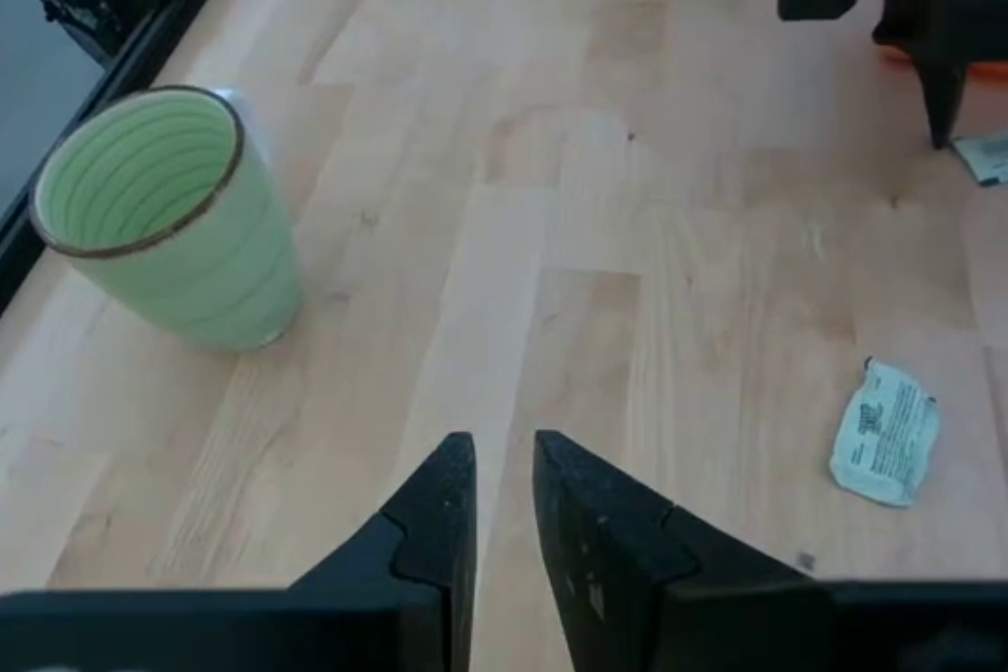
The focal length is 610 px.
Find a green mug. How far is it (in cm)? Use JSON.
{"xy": [157, 207], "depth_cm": 28.6}
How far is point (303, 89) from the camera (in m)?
0.406
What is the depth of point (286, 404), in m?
0.292
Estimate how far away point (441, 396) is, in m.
0.281
